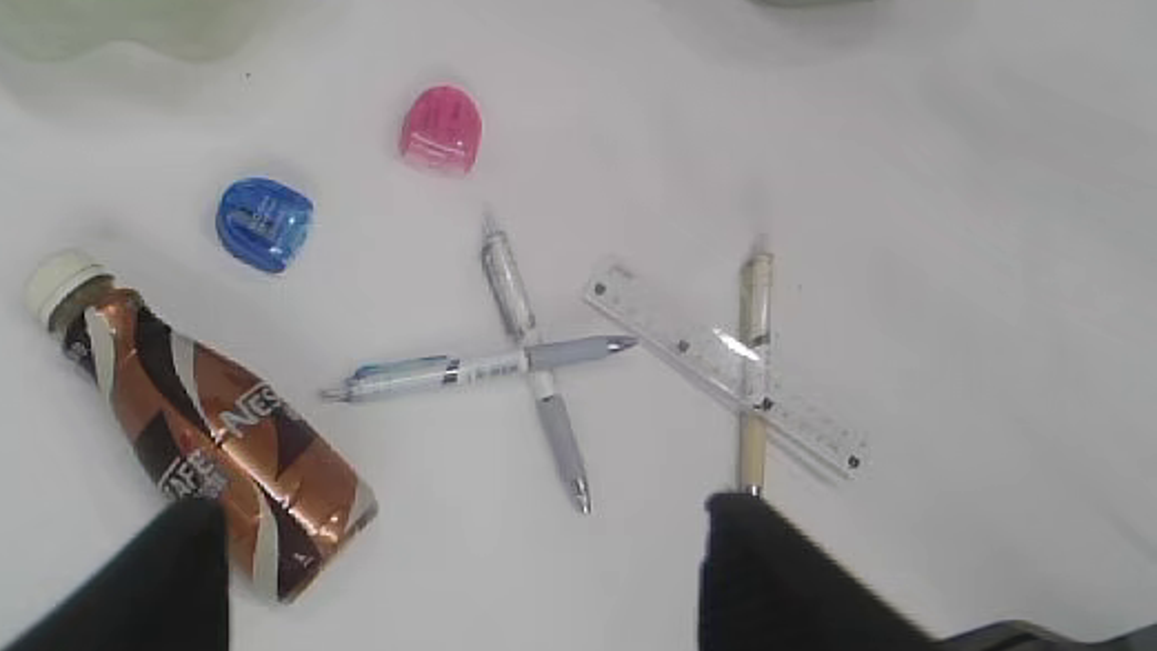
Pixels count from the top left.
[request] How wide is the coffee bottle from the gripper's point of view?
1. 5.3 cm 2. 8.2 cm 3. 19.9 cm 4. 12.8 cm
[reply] 1
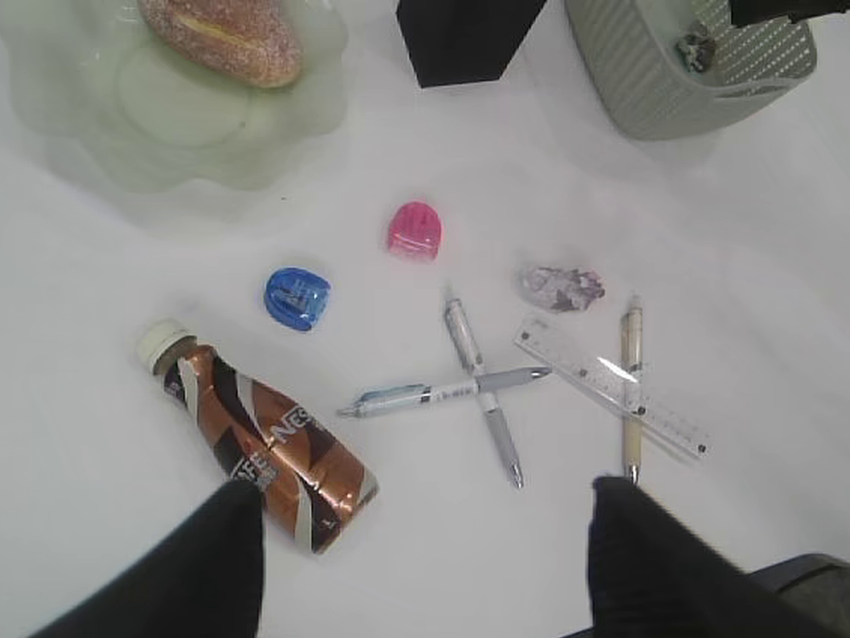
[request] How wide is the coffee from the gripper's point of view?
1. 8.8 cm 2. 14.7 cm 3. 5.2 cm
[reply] 3
